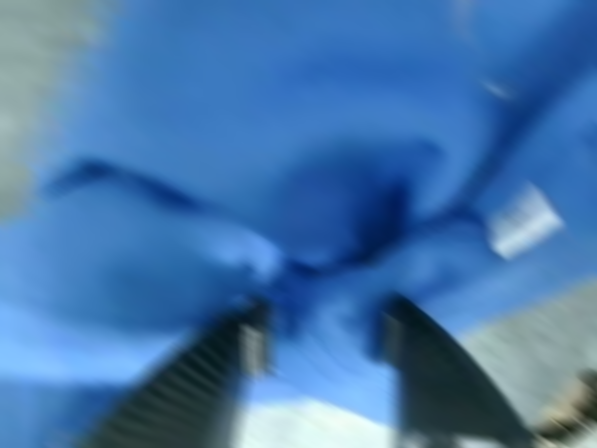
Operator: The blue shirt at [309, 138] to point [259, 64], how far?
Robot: about 0.021 meters
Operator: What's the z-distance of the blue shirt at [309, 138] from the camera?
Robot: about 0.118 meters
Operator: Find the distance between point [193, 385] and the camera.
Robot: about 0.096 meters
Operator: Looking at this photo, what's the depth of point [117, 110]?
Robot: about 0.108 meters
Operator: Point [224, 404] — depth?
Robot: about 0.094 meters
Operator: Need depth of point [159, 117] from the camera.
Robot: about 0.109 meters
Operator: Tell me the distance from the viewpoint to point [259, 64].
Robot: about 0.107 meters
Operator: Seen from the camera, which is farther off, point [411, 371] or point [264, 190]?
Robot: point [264, 190]
